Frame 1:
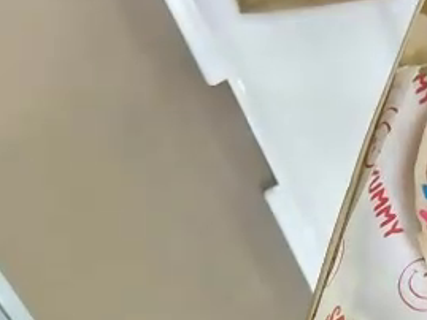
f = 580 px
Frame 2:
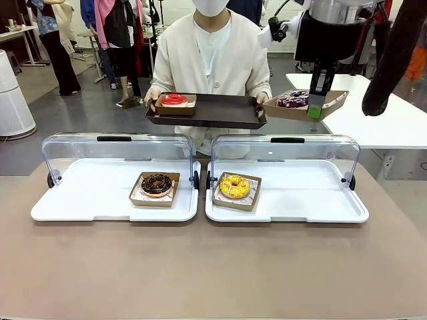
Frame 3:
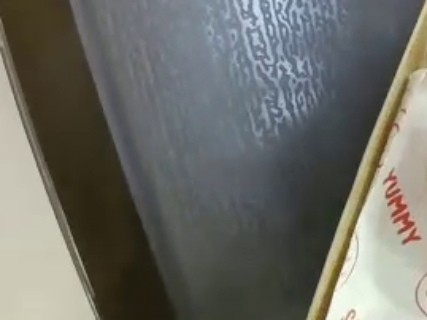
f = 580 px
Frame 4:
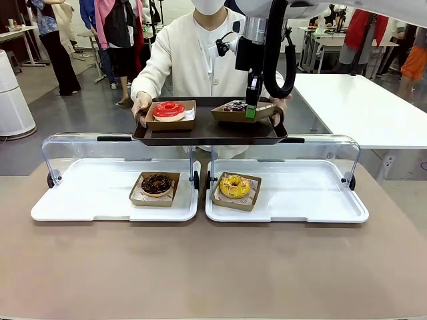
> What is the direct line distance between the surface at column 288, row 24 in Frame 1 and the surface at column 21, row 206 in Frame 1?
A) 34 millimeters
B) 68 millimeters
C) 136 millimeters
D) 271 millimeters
D
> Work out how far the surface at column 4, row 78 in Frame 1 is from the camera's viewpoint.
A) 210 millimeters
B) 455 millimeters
B
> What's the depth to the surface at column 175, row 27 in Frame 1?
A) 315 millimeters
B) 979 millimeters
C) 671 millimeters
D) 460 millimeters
D
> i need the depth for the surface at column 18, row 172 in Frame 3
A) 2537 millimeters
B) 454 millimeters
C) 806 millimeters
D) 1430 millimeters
B
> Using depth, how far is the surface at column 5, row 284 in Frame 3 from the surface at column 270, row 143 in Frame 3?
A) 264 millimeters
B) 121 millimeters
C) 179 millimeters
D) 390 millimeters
A
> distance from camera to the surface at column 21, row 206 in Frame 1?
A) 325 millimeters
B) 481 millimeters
B
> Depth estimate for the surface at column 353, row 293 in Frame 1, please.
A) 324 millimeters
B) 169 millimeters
B
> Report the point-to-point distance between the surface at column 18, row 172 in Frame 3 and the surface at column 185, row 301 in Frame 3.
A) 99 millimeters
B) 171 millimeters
B
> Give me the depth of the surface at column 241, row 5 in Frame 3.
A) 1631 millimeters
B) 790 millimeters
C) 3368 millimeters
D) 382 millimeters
D
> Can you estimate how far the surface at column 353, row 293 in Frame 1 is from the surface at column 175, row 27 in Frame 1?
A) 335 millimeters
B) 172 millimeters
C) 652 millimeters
A
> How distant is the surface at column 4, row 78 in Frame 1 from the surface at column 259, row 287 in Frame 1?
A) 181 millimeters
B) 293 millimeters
B
